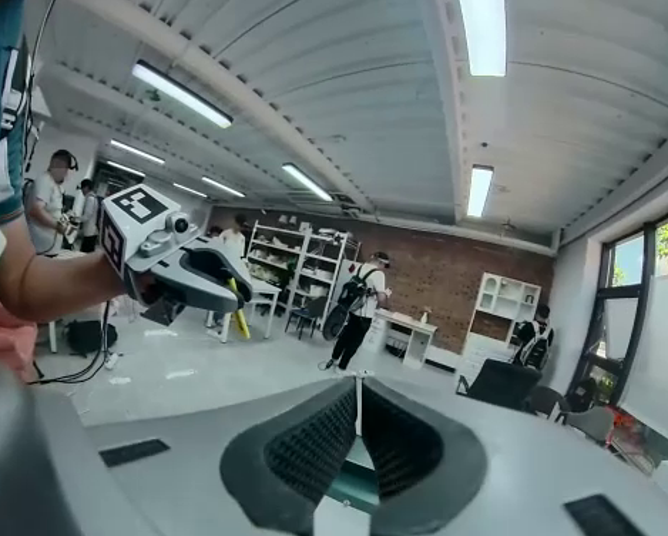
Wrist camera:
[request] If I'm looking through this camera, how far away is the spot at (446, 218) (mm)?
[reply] Looks like 4581 mm.
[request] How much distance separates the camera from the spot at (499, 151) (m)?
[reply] Depth: 1.992 m.
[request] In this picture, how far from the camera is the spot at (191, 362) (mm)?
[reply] Estimated at 2349 mm.
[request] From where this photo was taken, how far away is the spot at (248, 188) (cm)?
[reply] I'd estimate 667.8 cm.
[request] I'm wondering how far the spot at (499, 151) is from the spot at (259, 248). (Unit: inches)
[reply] ~252.6 in
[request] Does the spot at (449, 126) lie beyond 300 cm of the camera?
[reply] no
